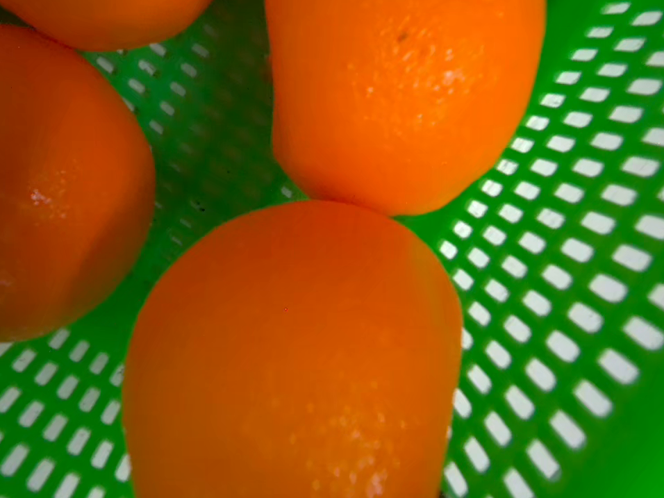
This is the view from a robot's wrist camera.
### The spot at (660,449) vs the spot at (155,74), which is nearer the lens?
The spot at (660,449)

### Distance from the spot at (155,74) to the spot at (623,464)? (Unit: m) Round it.
0.15 metres

### Let me check the distance from the spot at (624,69) to the spot at (47,273). (Unit: m) Round it.
0.15 metres

### Kindly provide the distance between the spot at (174,496) and the spot at (660,449). (Unit: m) Round it.
0.09 metres

### i need the depth for the spot at (47,273)
(Unit: m) Round it.
0.10 metres

### I need to know if the spot at (623,464) is closer than 0.16 metres to the camera. (Y/N)
Y

